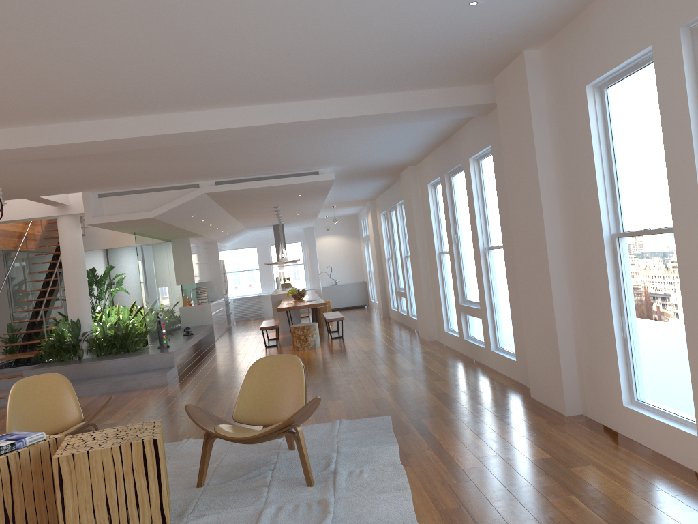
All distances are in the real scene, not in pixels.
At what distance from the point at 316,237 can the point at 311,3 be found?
47.6 feet

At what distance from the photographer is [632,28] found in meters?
3.41

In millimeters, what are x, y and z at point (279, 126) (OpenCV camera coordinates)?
(-615, -1202, 5372)

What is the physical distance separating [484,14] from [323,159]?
421 centimetres

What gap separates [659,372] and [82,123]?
15.6 ft

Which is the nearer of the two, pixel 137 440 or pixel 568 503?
pixel 568 503

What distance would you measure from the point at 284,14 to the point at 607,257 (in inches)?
100

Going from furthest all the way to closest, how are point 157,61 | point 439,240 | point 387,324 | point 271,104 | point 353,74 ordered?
point 387,324
point 439,240
point 271,104
point 353,74
point 157,61

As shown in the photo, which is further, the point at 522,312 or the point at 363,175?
the point at 363,175

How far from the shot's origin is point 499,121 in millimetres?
5257

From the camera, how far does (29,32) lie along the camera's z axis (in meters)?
3.27

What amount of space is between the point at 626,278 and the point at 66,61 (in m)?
3.80

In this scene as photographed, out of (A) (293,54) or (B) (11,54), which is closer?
(B) (11,54)

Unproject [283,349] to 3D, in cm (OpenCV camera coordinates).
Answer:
(-111, 150, 1033)

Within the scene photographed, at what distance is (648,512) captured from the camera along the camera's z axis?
114 inches

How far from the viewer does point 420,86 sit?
5.26 metres

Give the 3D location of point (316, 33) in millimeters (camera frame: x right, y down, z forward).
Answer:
(-202, -1422, 3771)

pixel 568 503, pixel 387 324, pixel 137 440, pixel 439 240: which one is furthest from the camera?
pixel 387 324

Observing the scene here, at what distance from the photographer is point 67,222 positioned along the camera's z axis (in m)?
9.20

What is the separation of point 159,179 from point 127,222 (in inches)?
42.4

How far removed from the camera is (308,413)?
3933mm

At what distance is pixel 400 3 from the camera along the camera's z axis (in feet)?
11.4

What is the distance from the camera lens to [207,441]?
3.97 m
